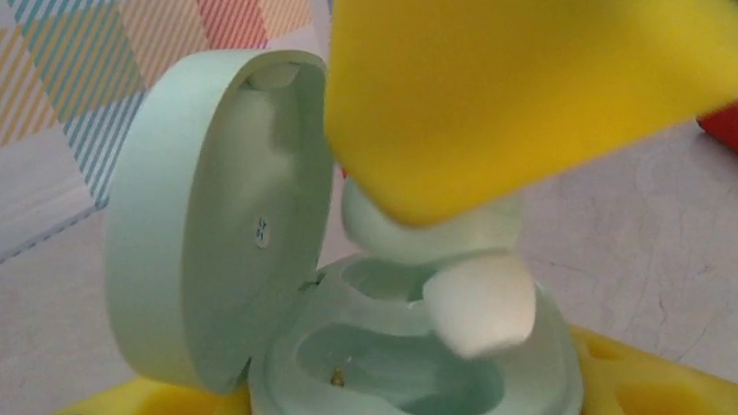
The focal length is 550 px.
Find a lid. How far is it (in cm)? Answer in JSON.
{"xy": [220, 199], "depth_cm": 6.9}
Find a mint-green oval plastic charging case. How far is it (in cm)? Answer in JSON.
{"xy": [222, 301], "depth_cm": 6.6}
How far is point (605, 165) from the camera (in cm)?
48.0
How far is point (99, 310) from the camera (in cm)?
36.6
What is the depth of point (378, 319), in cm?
6.9
